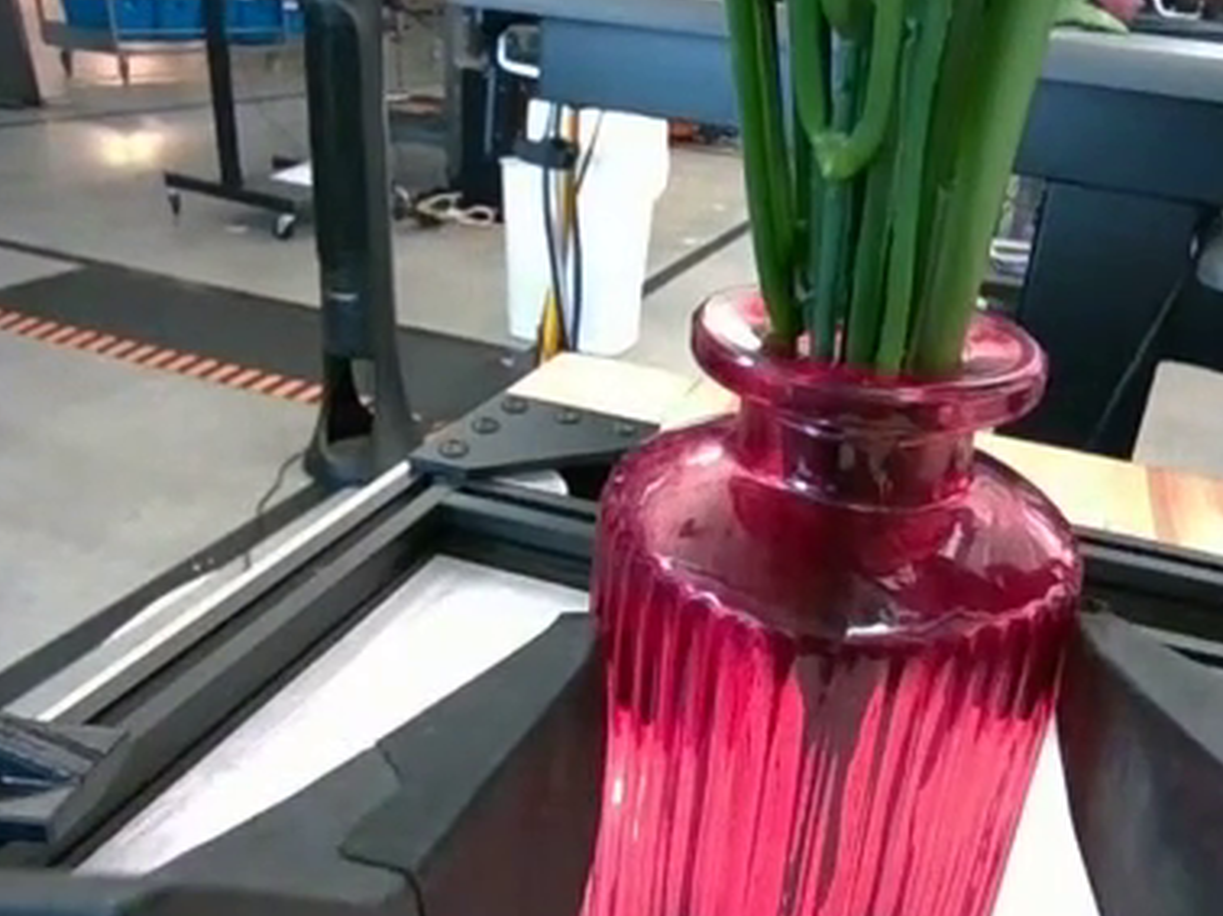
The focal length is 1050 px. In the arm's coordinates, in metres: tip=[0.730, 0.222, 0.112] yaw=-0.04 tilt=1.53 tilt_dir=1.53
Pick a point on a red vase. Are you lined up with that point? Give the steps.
Red vase: at (833, 707)
Spot straight below the gripper: (824, 658)
Gap right in the image ≈ 0.000 m
Gap up in the image ≈ -0.014 m
Image right, in the arm's axes = (cos(yaw), sin(yaw)) = (cos(-0.04), sin(-0.04)) = (0.999, -0.040)
Image up, in the arm's axes = (-sin(yaw), cos(yaw)) = (0.040, 0.999)
Move = gap right × image right + gap up × image up = 0.000 × (0.999, -0.040) + (-0.014) × (0.040, 0.999) = (-0.001, -0.014) m
New position = tip + move = (0.730, 0.222) + (-0.001, -0.014) = (0.729, 0.208) m
Distance to move = √((-0.001)² + (-0.014)²) = 0.014 m
Lined up (within 0.02 m)? 0.014 < 0.02, so yes
